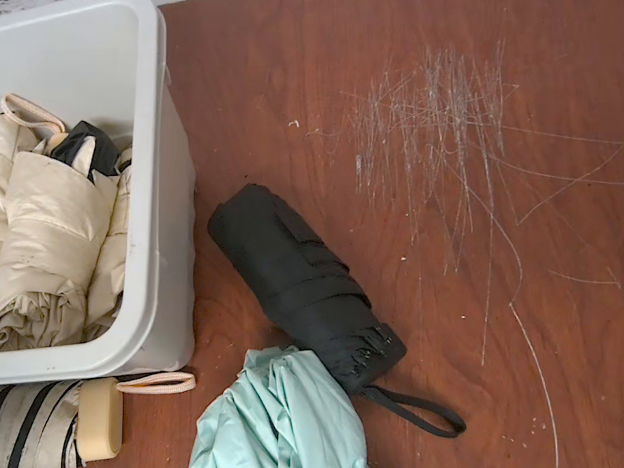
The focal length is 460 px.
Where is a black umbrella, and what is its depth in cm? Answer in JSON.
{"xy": [296, 274], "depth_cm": 30.0}
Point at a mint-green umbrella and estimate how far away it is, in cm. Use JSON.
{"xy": [282, 458], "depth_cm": 25.3}
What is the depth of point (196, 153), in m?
0.400
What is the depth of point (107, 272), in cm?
31.1
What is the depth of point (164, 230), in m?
0.275
